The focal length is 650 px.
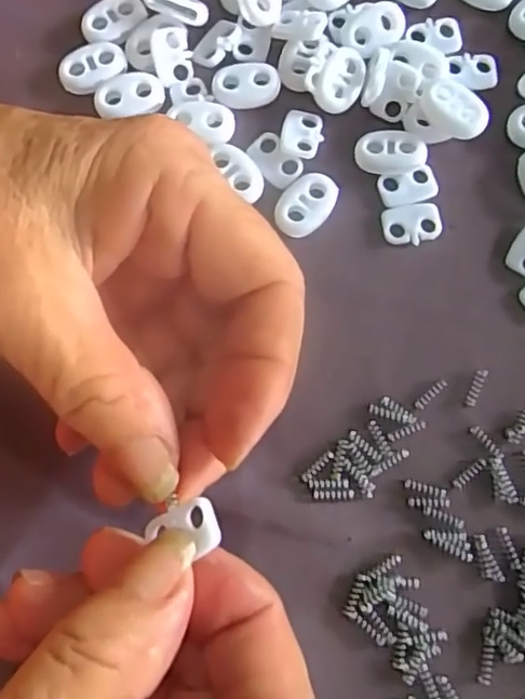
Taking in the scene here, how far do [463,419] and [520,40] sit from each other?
13.0 centimetres

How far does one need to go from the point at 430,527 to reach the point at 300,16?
0.546ft

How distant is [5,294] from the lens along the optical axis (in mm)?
137

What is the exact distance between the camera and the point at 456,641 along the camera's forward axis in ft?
0.604

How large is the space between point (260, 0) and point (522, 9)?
0.289ft

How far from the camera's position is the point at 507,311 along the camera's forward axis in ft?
0.653

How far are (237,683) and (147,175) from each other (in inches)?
4.17

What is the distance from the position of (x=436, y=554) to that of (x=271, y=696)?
7.4 centimetres

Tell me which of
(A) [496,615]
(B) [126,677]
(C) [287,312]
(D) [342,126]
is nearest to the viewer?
(B) [126,677]

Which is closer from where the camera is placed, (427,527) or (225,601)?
(225,601)

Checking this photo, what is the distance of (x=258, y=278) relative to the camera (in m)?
0.148

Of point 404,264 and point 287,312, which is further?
point 404,264

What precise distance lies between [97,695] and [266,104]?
17.0cm

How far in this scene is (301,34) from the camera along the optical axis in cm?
20.6

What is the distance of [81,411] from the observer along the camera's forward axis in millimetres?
143

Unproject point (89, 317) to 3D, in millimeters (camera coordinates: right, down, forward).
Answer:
(-39, -7, 147)

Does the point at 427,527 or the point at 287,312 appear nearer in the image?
the point at 287,312

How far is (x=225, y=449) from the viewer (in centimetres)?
14.8

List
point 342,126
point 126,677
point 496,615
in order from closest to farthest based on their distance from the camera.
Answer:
point 126,677 < point 496,615 < point 342,126

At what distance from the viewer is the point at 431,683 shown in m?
0.181

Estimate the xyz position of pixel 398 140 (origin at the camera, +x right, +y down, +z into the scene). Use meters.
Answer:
(0.043, -0.067, 0.202)

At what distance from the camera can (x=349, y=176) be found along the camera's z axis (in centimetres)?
20.5

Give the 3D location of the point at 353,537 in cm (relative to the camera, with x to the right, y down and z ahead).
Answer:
(2.6, 5.3, 18.9)
